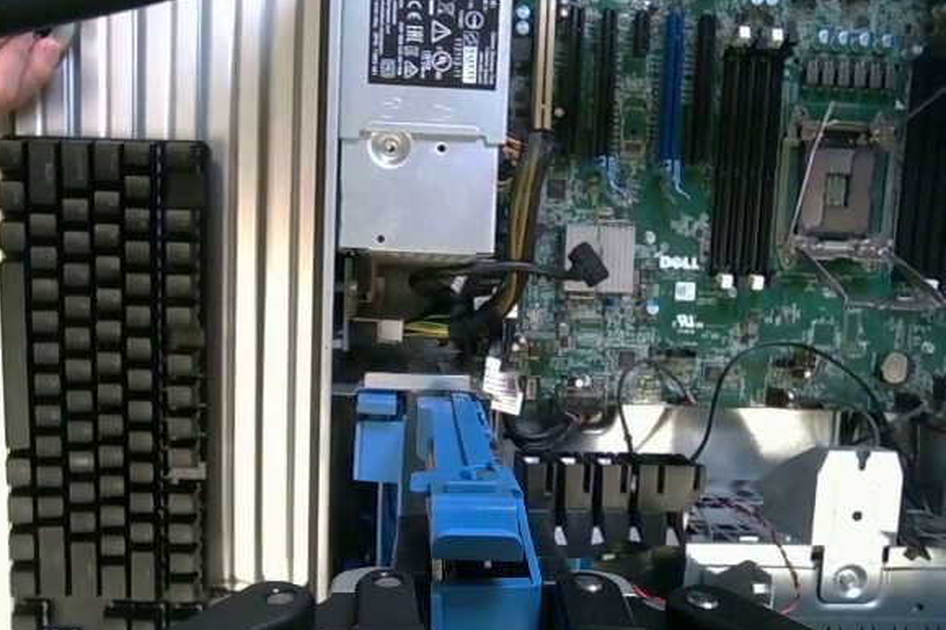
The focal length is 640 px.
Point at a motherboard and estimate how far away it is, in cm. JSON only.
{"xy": [747, 113], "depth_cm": 40.3}
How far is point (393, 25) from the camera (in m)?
0.248
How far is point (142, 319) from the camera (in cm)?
38.6
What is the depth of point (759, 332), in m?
0.421
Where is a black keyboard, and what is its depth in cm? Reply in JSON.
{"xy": [103, 317], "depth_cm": 39.0}
